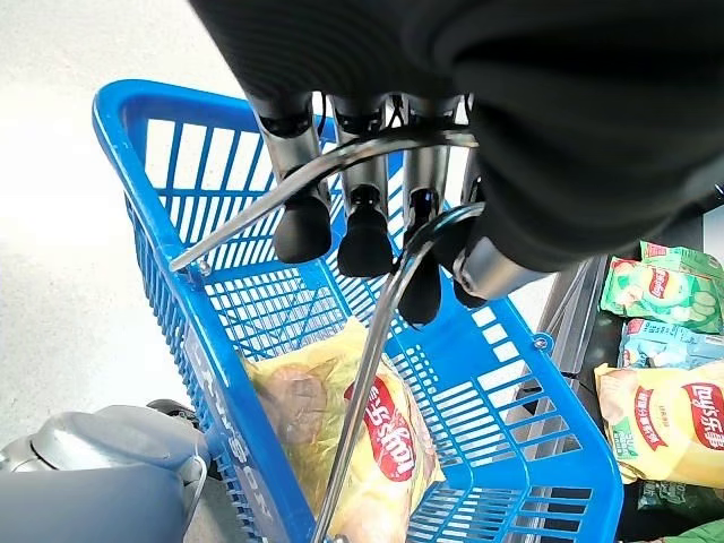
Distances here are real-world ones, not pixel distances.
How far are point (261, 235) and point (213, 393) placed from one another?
25.4 cm

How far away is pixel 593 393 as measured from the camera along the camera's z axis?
2.119ft

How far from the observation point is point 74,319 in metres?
0.746

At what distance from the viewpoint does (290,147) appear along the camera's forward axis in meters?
0.114

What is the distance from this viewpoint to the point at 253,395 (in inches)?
7.39

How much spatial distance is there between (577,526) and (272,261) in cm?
42.4

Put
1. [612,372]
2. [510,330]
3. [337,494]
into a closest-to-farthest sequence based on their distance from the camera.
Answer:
1. [337,494]
2. [510,330]
3. [612,372]

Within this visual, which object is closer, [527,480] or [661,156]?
[661,156]

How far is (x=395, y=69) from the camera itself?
0.071 meters

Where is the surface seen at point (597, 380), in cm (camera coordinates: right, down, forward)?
(41.9, 16.1, 65.1)

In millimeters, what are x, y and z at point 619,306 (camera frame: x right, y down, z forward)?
(505, 26, 717)

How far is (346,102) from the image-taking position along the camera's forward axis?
102 millimetres

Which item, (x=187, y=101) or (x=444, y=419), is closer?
(x=187, y=101)

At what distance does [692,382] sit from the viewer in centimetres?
55.1

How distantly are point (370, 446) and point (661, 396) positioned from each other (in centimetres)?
56.1

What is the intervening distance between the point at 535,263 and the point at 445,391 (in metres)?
0.357

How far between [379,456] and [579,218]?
9.23 inches

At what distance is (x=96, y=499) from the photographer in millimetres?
190

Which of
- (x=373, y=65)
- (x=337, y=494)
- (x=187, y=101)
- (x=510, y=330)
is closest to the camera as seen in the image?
(x=373, y=65)

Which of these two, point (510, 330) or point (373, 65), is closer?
point (373, 65)

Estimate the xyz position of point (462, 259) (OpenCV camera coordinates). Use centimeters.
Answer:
(2.8, -1.0, 10.6)

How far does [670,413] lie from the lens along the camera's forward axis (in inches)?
21.57

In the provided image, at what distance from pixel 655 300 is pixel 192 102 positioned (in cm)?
85.1
